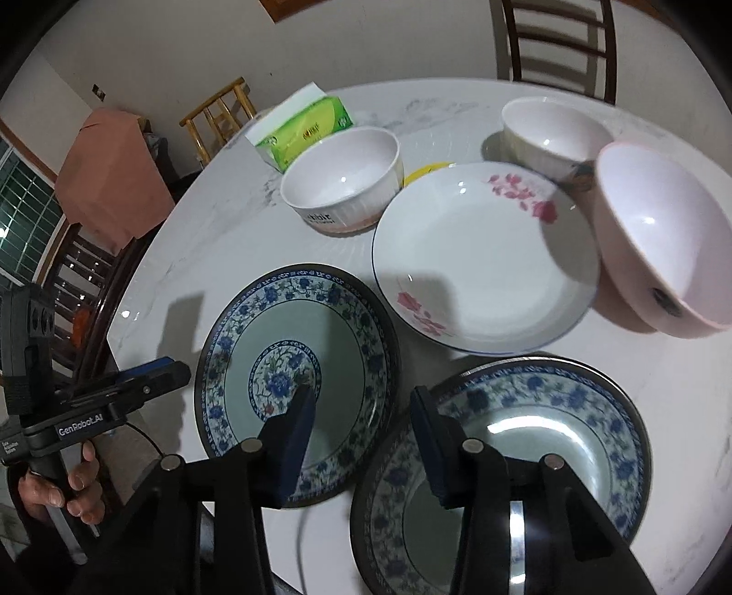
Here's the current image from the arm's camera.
Depth reading at point column 245, row 278, in cm?
about 29.2cm

which is deeper point column 217, row 451 or point column 202, row 127
point column 202, row 127

What is the distance between the camera and point column 372, row 377, in cm?
about 18.5cm

Find the distance between point column 236, row 171 and the camera. [cm]
about 43.8cm

